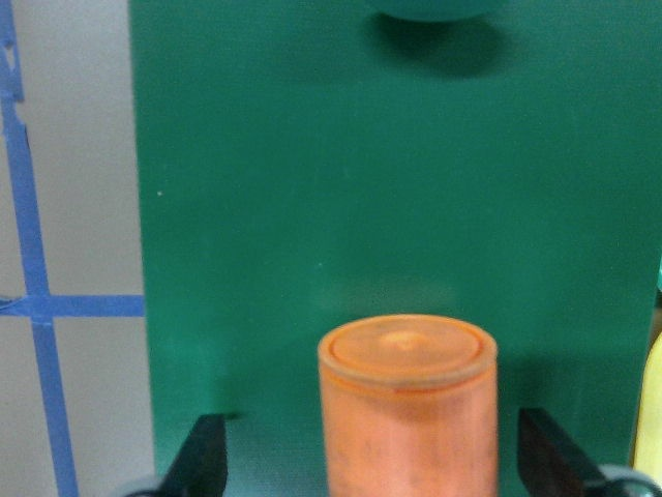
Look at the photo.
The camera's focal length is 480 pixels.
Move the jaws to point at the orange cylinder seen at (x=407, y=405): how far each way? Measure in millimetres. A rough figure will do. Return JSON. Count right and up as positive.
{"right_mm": 7, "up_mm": 22}
